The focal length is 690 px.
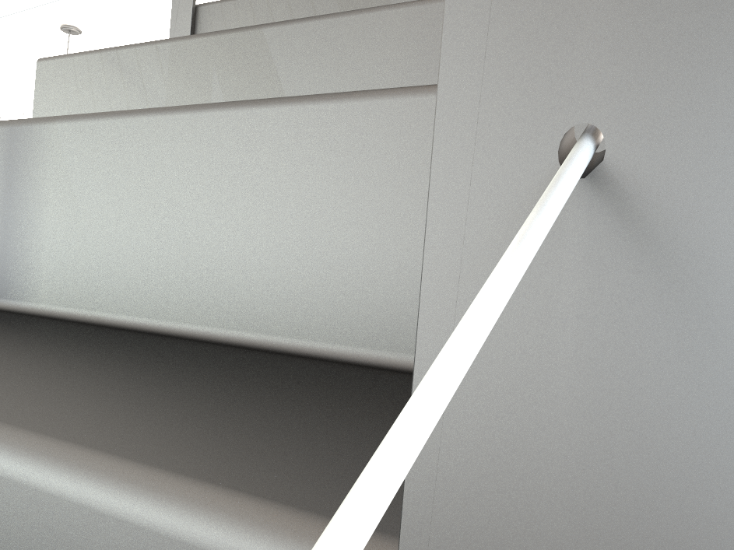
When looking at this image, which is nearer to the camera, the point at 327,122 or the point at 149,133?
the point at 327,122

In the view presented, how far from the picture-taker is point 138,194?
1.68 ft

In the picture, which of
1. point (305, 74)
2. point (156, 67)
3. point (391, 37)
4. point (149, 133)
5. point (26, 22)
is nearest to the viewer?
point (149, 133)

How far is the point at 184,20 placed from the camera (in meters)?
1.17

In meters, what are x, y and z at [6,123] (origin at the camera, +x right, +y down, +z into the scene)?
(-0.31, -0.13, 0.60)

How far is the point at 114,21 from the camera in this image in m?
2.83

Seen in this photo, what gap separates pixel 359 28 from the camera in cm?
71

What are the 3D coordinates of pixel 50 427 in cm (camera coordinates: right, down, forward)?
(-9, 4, 19)

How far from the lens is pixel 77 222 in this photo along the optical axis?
544mm

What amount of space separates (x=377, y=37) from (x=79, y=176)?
1.08 feet

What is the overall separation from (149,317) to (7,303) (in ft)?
0.56

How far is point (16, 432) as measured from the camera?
7.2 inches

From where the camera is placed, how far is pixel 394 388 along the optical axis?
32 cm

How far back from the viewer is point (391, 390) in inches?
12.4

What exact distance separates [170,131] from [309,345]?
7.7 inches

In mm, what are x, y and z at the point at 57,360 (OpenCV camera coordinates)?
(-144, 40, 319)

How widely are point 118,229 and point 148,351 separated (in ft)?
0.56

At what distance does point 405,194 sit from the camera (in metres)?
0.40

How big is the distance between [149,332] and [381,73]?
0.36 meters

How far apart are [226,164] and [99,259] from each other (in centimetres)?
14

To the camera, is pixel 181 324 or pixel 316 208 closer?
pixel 316 208

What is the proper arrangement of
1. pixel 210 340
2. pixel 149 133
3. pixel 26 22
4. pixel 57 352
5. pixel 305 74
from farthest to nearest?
pixel 26 22, pixel 305 74, pixel 149 133, pixel 210 340, pixel 57 352
